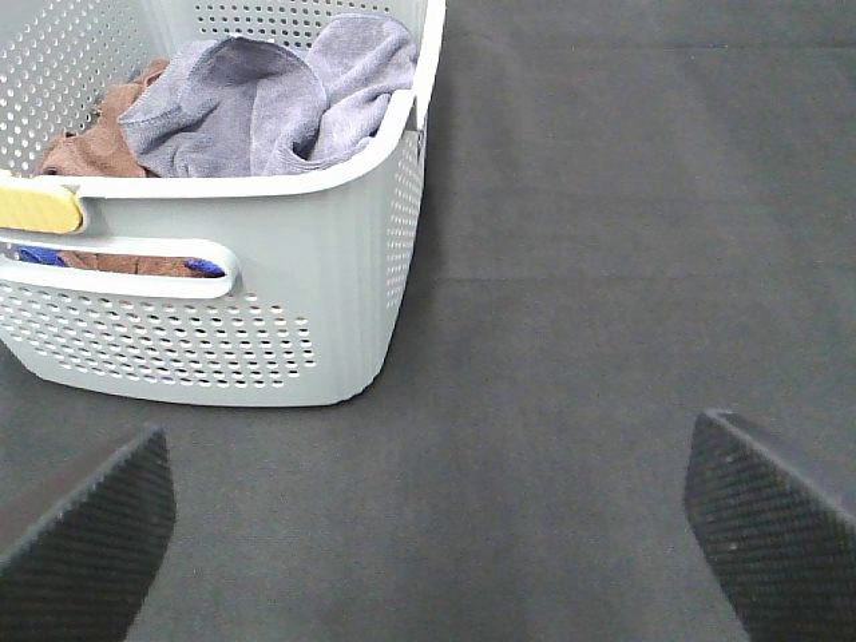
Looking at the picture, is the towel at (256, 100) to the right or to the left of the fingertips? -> left
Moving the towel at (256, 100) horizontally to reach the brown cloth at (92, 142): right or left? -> left
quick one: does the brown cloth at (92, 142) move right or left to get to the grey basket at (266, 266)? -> right
